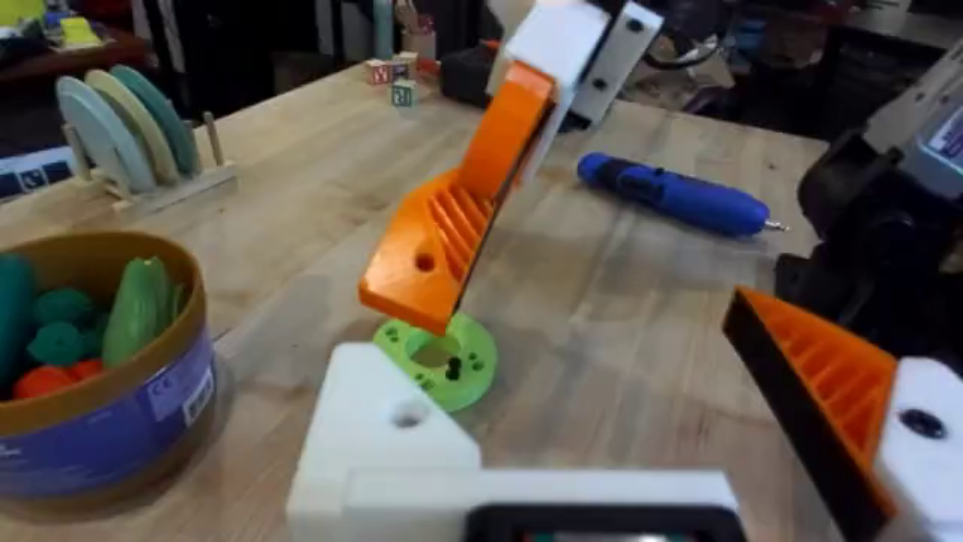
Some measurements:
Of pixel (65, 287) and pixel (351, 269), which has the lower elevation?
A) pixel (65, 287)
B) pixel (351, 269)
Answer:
B
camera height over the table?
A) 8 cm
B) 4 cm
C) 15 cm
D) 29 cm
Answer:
D
